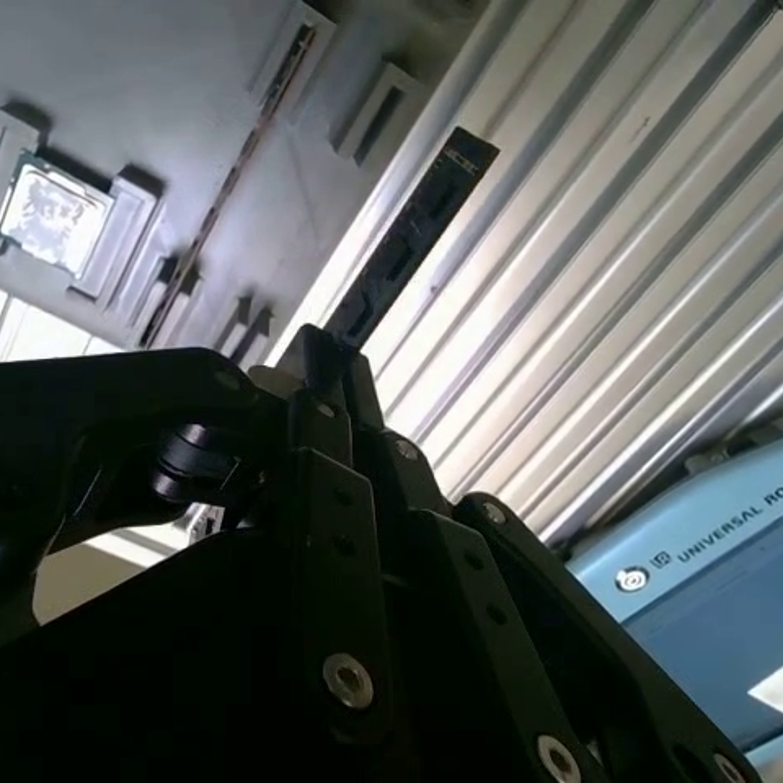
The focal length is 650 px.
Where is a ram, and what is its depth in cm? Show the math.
Pixel: (410, 245)
Endpoints: (342, 341), (479, 137)
Size in pixels = sqrt((479 - 342)**2 + (341 - 137)**2) = 246 px
Real size ~ 5.2 cm
Depth = focal length * real size / size in pixels = 650 * 5.2 / 246 = 13.7 cm
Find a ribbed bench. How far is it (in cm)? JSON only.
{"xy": [630, 245], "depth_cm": 27.7}
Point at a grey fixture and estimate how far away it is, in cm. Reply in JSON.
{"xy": [110, 84], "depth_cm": 23.7}
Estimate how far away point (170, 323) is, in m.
0.27
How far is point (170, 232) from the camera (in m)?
0.26
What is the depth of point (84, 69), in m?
0.23
